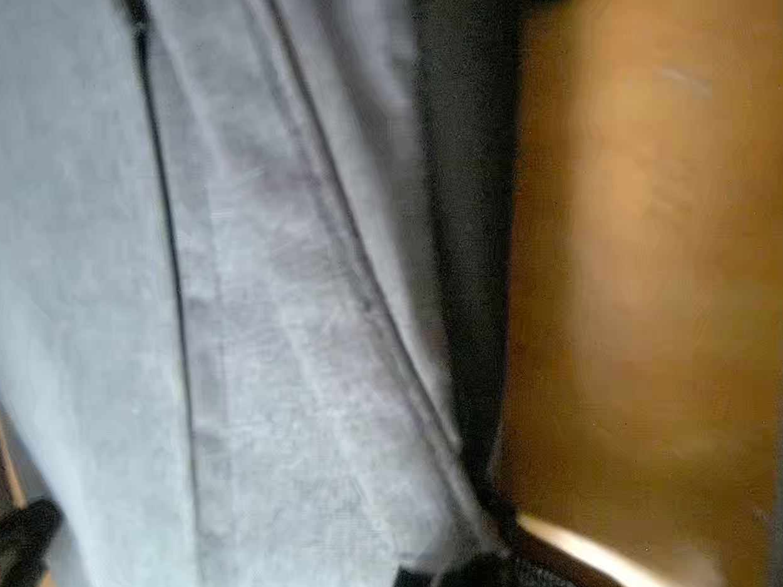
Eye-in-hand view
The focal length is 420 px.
left or right from the fingertips to the laptop bag at <92, 265>:
left
hand-cam up/down offset from the gripper's centerline to the black strap at <471, 200>:
up: 70 mm
gripper line to the laptop bag at <92, 265>, vertical (wrist cam):
up: 42 mm
the laptop bag at <92, 265> camera distance:
132 mm
depth reading for the black strap at <471, 200>:
80 mm
the black strap at <471, 200> horizontal offset from tool tip:
right: 7 mm
